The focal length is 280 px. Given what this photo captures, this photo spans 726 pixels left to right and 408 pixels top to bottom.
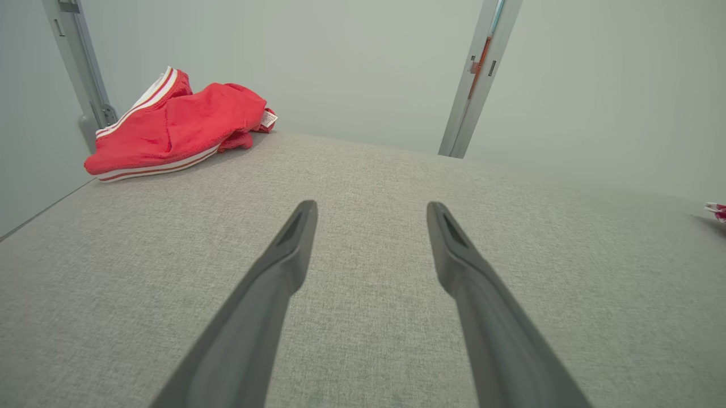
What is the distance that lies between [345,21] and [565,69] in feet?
1.745

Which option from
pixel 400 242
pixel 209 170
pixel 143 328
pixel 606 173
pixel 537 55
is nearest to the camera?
pixel 143 328

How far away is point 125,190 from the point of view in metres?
0.291

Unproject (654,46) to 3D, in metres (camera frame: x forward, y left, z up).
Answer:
(0.603, -0.663, 0.340)

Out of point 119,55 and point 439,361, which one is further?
point 119,55

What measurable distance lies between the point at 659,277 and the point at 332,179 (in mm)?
368

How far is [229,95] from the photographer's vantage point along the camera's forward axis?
1.285 ft

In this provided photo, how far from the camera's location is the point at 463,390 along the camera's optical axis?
173mm

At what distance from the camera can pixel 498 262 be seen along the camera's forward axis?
25.9 centimetres

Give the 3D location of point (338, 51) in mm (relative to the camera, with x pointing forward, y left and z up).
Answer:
(668, 64, 345)

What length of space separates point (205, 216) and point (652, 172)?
3.597 feet

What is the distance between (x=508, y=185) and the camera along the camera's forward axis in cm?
39.9

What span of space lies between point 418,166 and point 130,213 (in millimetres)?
347

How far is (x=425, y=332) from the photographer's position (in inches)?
7.80

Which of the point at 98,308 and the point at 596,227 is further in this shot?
the point at 596,227

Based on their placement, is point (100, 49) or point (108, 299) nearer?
point (108, 299)

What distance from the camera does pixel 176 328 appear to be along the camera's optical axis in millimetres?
180

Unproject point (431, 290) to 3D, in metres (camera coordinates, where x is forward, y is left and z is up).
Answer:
(0.226, -0.054, -0.079)

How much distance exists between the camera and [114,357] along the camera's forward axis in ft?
0.532

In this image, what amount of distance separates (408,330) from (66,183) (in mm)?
887

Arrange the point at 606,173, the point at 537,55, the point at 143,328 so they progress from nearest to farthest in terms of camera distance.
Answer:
the point at 143,328 → the point at 537,55 → the point at 606,173

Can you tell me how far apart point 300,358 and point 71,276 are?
19.0cm

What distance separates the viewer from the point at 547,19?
23.61 inches
